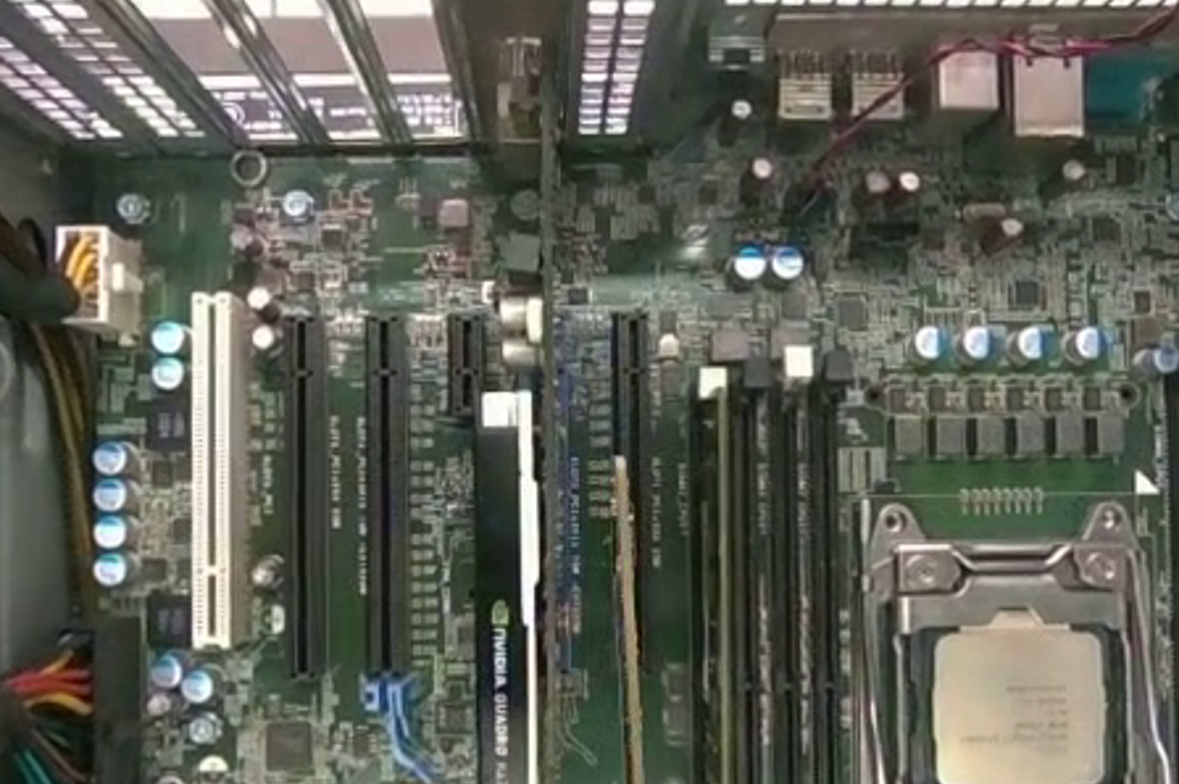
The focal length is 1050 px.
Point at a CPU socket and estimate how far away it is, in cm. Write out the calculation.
Position in the image: (1017, 701)
Endpoints: (857, 707), (1157, 700)
Size in pixels = sqrt((1157 - 857)^2 + (707 - 700)^2) = 300 px
True size ≈ 7.7 cm
Depth = focal length * true size / size in pixels = 1050 * 7.7 / 300 = 26.9 cm
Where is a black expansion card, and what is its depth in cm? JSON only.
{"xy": [506, 611], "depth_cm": 19.5}
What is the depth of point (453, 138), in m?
0.257
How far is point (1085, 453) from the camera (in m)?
0.267
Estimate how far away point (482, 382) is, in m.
0.263
